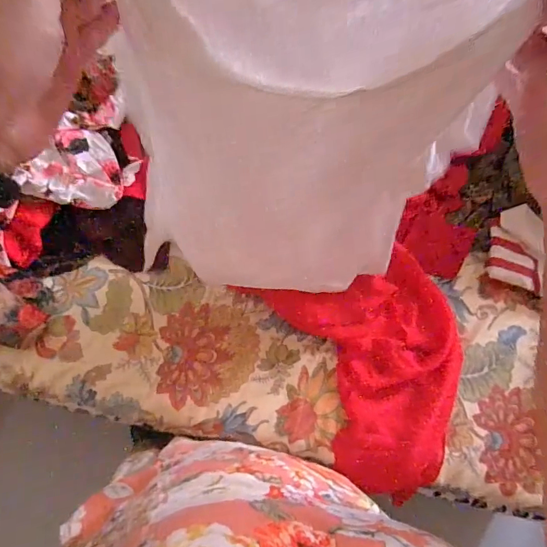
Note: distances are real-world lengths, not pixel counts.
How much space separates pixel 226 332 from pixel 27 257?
36.6 centimetres

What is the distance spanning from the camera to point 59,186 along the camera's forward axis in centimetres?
68.5

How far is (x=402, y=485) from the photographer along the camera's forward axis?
2.177 feet

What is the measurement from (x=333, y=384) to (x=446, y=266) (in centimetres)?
31.8

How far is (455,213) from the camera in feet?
2.573

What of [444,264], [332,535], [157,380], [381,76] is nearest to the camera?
[332,535]

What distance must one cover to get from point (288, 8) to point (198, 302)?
513 mm

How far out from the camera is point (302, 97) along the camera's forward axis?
335 millimetres

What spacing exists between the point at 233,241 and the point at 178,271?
0.743ft

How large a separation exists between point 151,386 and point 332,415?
0.315m

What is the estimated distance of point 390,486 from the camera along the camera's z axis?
66.2 cm

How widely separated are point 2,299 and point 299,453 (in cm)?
55.2

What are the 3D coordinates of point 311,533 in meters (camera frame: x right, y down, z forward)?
(0.023, 0.158, 0.228)

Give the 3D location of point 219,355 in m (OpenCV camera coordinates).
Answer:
(-0.096, 0.148, 0.689)

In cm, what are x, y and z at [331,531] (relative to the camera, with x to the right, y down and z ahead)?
(3.5, 15.9, 23.3)

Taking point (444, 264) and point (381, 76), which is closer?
point (381, 76)

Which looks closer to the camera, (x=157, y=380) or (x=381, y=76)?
(x=381, y=76)

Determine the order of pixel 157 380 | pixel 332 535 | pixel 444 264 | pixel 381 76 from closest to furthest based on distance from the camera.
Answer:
pixel 332 535 < pixel 381 76 < pixel 157 380 < pixel 444 264

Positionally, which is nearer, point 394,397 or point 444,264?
point 394,397

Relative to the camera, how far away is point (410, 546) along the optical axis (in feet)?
0.743

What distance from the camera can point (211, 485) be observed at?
1.003 ft

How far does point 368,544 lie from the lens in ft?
0.731

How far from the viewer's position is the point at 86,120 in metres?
0.717
